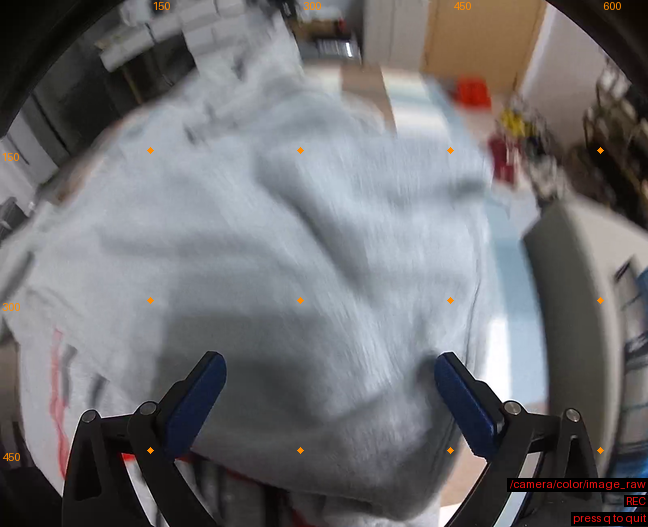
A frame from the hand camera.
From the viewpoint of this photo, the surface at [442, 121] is 23.2 cm away.
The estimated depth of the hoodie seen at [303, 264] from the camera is 14.0 cm.
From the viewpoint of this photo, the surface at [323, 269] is 13.8 cm away.
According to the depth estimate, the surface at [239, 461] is 10.0 cm from the camera.
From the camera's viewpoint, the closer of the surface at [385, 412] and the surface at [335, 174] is the surface at [385, 412].
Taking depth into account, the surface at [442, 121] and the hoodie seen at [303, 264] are 25.1 cm apart.
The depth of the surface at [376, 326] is 12.2 cm.
